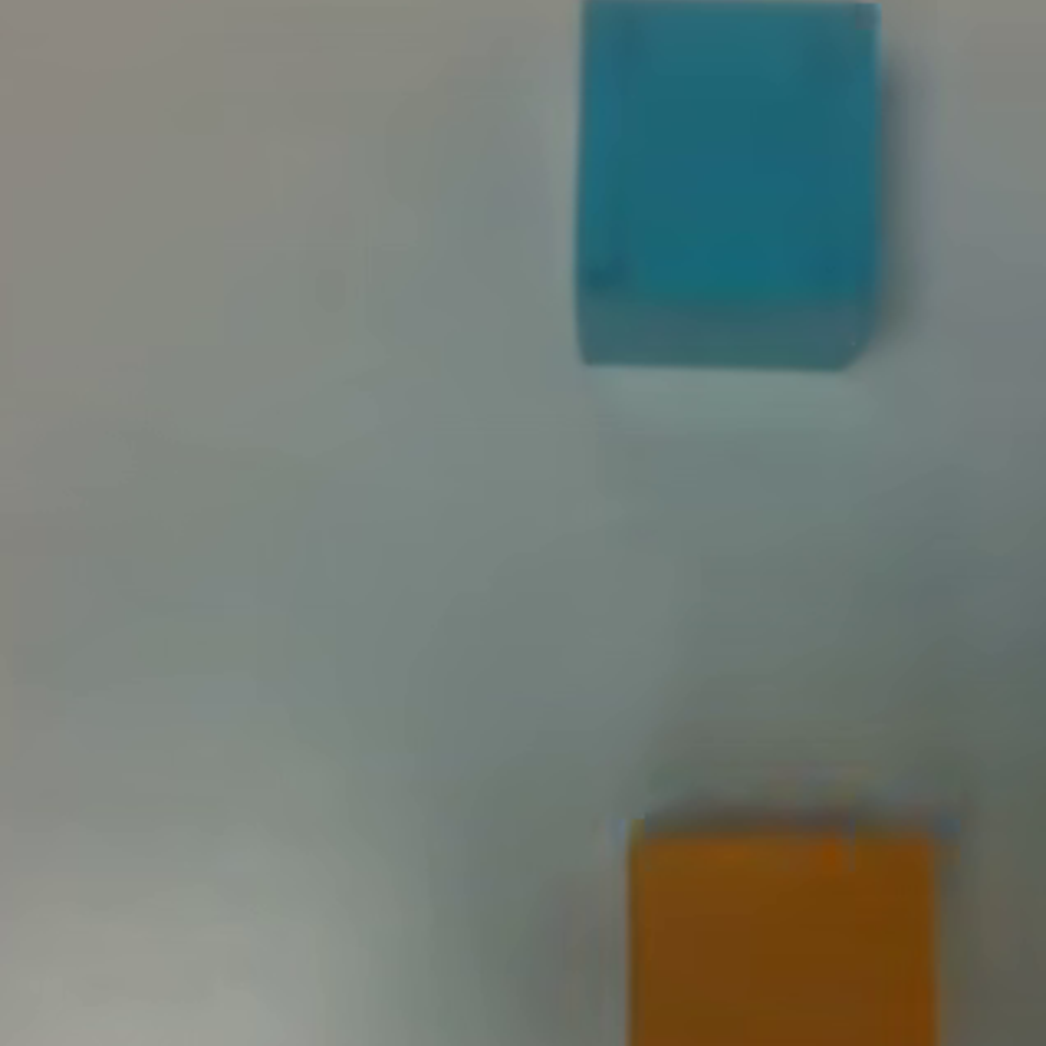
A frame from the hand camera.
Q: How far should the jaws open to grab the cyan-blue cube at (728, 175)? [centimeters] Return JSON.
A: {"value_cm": 4}
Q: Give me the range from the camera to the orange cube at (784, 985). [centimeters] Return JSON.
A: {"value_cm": 25}
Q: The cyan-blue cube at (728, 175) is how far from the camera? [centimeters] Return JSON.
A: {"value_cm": 26}
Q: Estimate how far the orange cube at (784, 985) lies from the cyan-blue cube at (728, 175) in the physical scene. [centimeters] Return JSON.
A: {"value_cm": 10}
